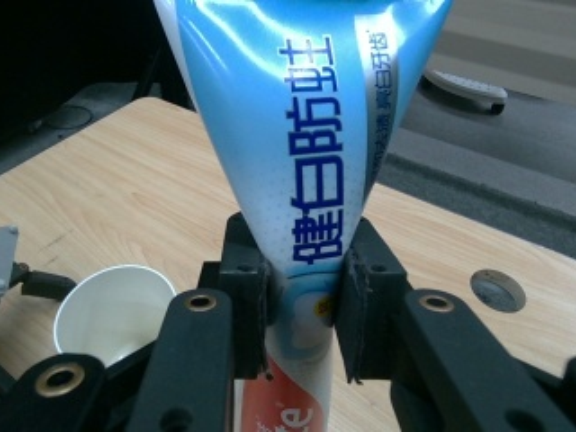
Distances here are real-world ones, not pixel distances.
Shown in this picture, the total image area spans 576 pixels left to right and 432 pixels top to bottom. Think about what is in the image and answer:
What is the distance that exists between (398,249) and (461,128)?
1.522m

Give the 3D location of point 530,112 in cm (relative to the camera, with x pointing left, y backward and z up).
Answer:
(-111.1, -187.4, 47.7)

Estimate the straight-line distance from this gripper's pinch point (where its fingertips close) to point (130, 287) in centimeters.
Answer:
19.2

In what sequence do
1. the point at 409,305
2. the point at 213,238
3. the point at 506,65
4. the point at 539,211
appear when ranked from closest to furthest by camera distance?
1. the point at 409,305
2. the point at 213,238
3. the point at 506,65
4. the point at 539,211

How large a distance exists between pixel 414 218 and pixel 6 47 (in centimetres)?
140.4

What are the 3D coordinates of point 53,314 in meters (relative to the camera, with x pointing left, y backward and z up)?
(0.212, -0.337, -0.089)

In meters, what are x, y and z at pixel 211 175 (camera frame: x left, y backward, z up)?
(0.096, -0.483, 0.050)

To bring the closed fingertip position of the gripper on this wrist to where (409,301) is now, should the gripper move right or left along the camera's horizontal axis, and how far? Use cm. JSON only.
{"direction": "right", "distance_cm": 2.1}

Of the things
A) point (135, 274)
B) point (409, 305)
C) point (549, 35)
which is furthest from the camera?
point (549, 35)

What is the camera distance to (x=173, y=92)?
1.589m

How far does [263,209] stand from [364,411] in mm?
275

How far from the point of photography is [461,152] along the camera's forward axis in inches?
63.73

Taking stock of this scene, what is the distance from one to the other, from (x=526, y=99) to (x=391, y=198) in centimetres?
188.2

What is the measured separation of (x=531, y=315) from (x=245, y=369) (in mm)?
376

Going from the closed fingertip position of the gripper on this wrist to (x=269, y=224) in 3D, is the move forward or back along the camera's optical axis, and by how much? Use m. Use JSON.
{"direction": "back", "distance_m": 0.035}

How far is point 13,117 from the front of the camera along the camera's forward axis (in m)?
1.343

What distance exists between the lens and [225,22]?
0.215ft

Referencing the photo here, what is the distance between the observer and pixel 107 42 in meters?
1.528

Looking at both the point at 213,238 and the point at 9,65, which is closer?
the point at 213,238

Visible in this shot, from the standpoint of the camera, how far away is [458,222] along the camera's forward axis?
1.483ft

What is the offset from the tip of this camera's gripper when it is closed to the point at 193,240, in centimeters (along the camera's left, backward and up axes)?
(10.0, -29.3, -1.9)

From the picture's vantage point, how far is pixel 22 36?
122.4 cm

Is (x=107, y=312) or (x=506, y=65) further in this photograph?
(x=506, y=65)

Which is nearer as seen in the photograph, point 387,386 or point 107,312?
point 107,312

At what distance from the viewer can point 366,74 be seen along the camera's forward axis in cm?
6.9

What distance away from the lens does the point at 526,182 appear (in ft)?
4.938

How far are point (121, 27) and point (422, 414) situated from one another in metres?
1.833
